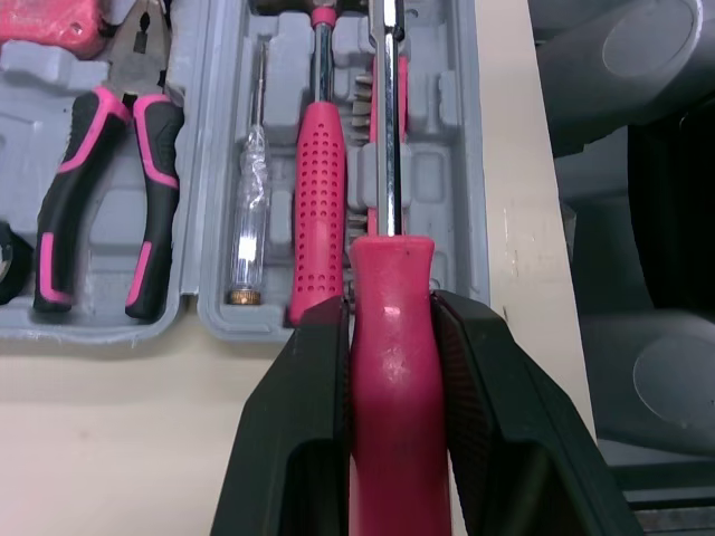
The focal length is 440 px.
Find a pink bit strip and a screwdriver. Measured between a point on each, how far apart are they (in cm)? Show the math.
Pink bit strip: at (142, 103), depth ≈ 20.1 cm
Screwdriver: at (318, 228), depth ≈ 18.9 cm
Difference across the image ≈ 10.1 cm
Depth difference = 20.1 − 18.9 = 1.2 cm
Straight-line distance = √(difference across the image² + depth difference²) = √(10.1² + 1.2²) = 10.2 cm
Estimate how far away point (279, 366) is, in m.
0.071
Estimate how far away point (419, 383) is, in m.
0.081
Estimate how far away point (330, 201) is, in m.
0.192
